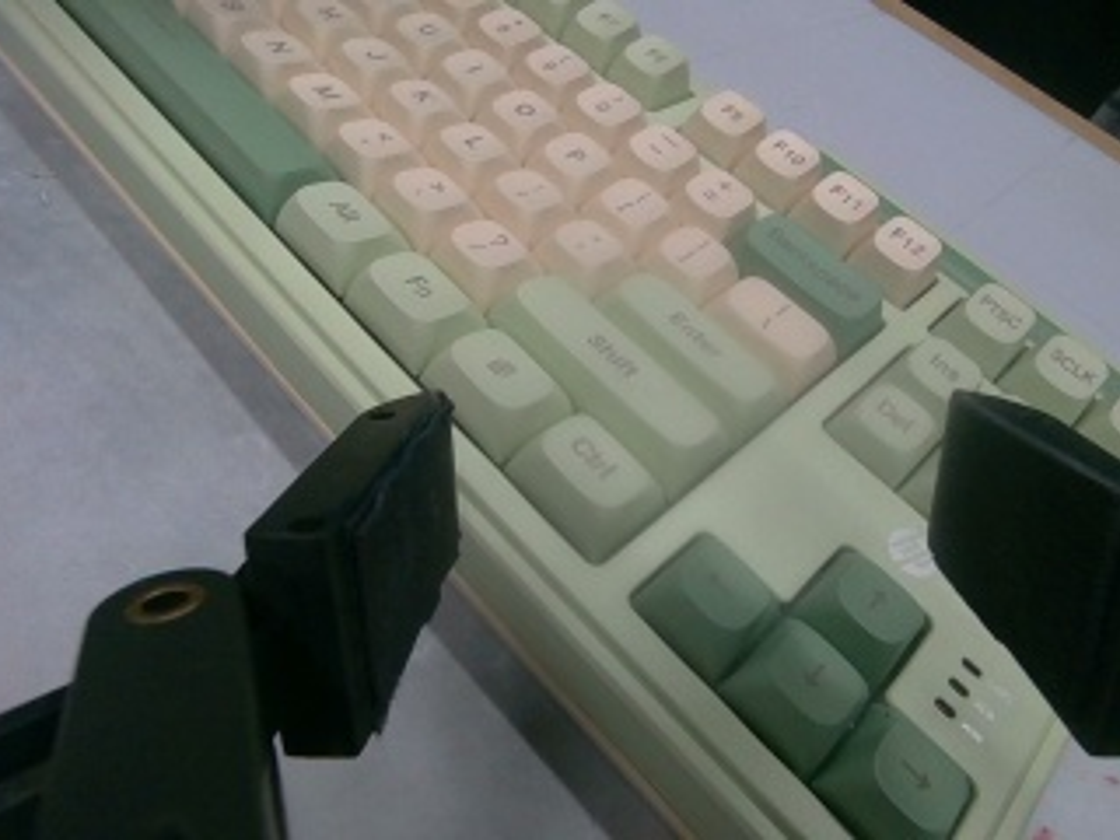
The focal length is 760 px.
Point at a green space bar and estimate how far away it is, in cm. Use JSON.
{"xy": [236, 131], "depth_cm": 15.4}
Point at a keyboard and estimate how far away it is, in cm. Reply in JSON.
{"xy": [481, 211], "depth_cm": 16.4}
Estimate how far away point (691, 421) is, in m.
0.137
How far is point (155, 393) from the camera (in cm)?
14.3
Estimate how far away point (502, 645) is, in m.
0.133
